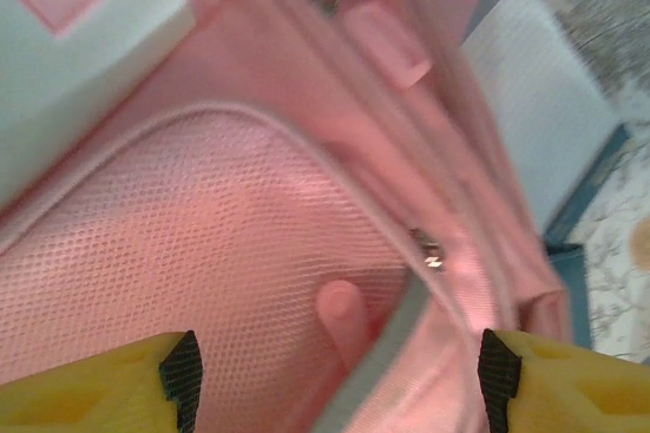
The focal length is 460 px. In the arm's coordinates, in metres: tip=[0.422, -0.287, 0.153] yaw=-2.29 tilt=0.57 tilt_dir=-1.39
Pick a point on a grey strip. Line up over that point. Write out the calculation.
Grey strip: at (353, 393)
Going straight down, the gripper lands at: (282, 298)
Gap right in the picture ≈ 0.014 m
Gap up in the picture ≈ -0.024 m
Picture right, in the arm's axes = (cos(yaw), sin(yaw)) = (cos(-2.29), sin(-2.29)) = (-0.659, -0.752)
Picture up, in the arm's axes = (-sin(yaw), cos(yaw)) = (0.752, -0.659)
Move = gap right * picture right + gap up * picture up = 0.014 * (-0.659, -0.752) + (-0.024) * (0.752, -0.659) = (-0.027, 0.005) m
New position = tip + move = (0.422, -0.287) + (-0.027, 0.005) = (0.395, -0.282) m
Distance to move = sqrt((-0.027)^2 + 0.005^2) = 0.027 m
Already lined up (within 0.02 m)? 0.027 >= 0.02, so no
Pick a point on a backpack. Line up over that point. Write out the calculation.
Backpack: at (293, 234)
Going straight down, the gripper lands at: (282, 298)
Gap right in the picture ≈ 0.003 m
Gap up in the picture ≈ 0.020 m
Picture right, in the arm's axes = (cos(yaw), sin(yaw)) = (cos(-2.29), sin(-2.29)) = (-0.659, -0.752)
Picture up, in the arm's axes = (-sin(yaw), cos(yaw)) = (0.752, -0.659)
Move = gap right * picture right + gap up * picture up = 0.003 * (-0.659, -0.752) + 0.020 * (0.752, -0.659) = (0.013, -0.015) m
New position = tip + move = (0.422, -0.287) + (0.013, -0.015) = (0.435, -0.302) m
Distance to move = sqrt(0.013^2 + (-0.015)^2) = 0.01985 m
Already lined up (within 0.02 m)? 0.01985 < 0.02, so yes
